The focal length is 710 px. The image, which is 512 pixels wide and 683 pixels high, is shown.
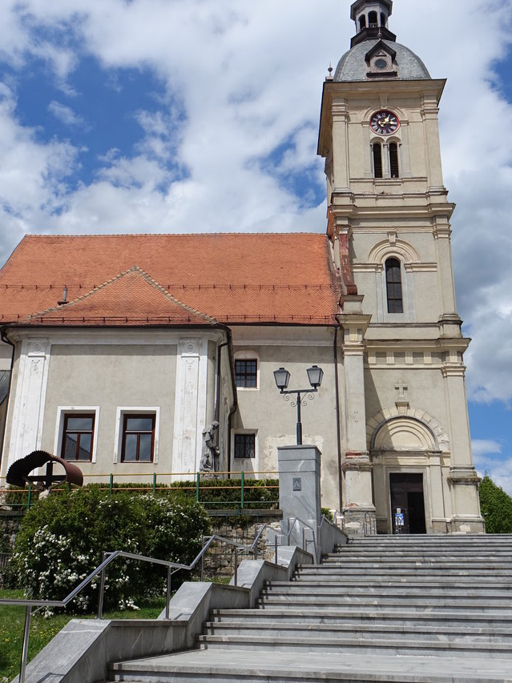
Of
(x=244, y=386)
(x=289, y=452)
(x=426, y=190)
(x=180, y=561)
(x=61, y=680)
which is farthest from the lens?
(x=426, y=190)

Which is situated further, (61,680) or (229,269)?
(229,269)

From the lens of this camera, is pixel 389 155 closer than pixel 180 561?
No

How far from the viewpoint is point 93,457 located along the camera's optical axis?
20779 mm

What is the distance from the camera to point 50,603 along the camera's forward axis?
639 centimetres

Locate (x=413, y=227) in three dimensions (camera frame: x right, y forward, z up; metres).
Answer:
(7.67, 35.57, 5.57)

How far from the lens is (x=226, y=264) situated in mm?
34913

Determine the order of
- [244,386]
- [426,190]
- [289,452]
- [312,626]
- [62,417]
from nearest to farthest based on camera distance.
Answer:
[312,626] → [289,452] → [62,417] → [244,386] → [426,190]

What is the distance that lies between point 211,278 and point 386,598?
23377 millimetres

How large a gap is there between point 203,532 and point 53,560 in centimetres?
393

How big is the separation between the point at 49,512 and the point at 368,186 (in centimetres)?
2808

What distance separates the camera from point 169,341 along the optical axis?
72.2 feet

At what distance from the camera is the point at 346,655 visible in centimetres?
905

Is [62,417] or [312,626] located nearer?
[312,626]

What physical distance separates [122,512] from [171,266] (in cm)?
2317

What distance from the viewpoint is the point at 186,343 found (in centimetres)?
2195

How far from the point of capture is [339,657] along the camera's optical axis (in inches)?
345

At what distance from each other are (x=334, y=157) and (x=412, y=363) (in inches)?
463

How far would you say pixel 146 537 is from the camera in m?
12.8

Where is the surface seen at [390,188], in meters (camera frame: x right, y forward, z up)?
(6.75, 36.51, 7.69)

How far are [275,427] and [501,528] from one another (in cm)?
2945

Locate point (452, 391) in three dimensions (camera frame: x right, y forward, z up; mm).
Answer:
(8688, 32129, -2250)

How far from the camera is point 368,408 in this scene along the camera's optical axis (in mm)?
32043
